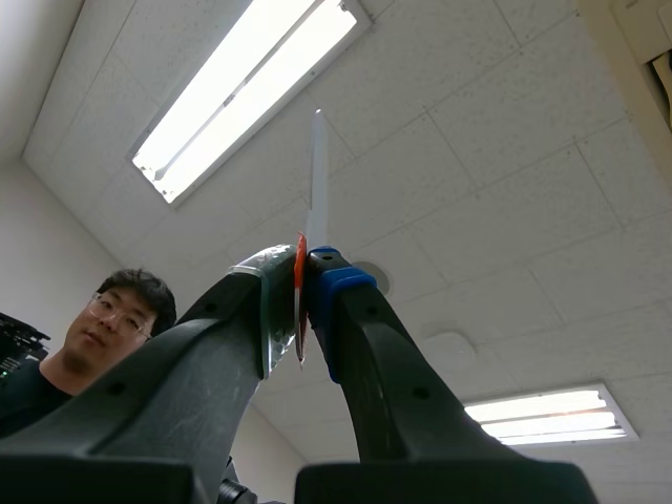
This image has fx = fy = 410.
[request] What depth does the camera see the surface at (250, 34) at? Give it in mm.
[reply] Its depth is about 1310 mm.
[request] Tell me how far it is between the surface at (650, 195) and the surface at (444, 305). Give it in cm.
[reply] Roughly 78 cm.
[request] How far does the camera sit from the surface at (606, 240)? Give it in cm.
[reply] Somewhere near 125 cm.
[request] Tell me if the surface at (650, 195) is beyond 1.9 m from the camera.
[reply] No
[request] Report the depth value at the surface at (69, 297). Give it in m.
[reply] Around 2.15 m.
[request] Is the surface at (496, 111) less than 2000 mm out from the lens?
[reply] Yes
